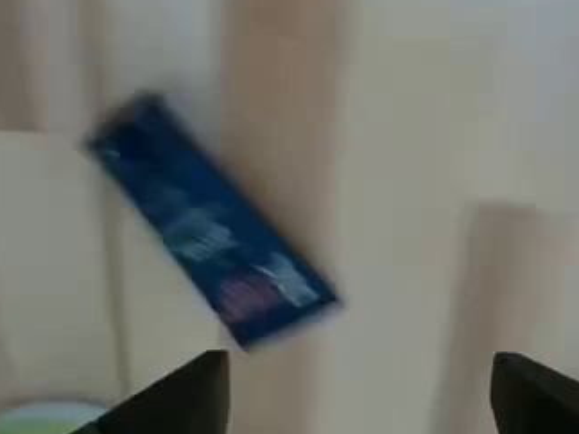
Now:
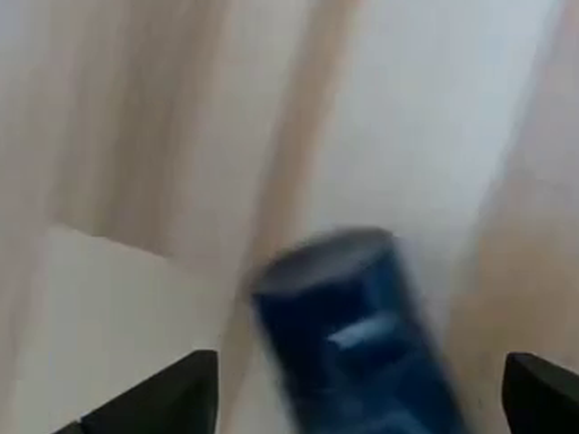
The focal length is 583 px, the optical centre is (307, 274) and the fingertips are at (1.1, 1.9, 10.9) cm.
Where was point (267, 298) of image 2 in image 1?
[99, 144]
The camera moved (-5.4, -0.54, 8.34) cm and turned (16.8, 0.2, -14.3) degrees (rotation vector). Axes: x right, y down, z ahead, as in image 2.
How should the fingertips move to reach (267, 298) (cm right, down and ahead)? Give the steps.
In image 1: (99, 144)
Lens distortion: small
Without the rotation = (99, 144) rotated by (-16.8, -0.2, 14.3) degrees = (120, 269)
Parallax in x = 120 - 267 = -147 px
Pixels from centre = 120 - 307 = -187 px
Depth = (focal length * move right - pixels from centre * move ahead) / parallax = (583 * (-5.4) - (-187) * 8.34) / (-147) = (-3148.2 - (-1559.58)) / (-147) = -1588.62 / (-147) = 10.8 cm
Right of the camera = (x - centre x) * depth / focal length = (267 - 307) * 10.8 / 583 = -0.7 cm
Down from the camera = (y - centre y) * depth / focal length = (298 - 274) * 10.8 / 583 = 0.4 cm
From the fingertips = (right, down, depth) - fingertips = (-0.7, 0.4, 10.8) - (1.1, 1.9, 10.9) = (-1.8, -1.5, -0.1) cm
If I closed now, would that point be between the fingertips? maybe
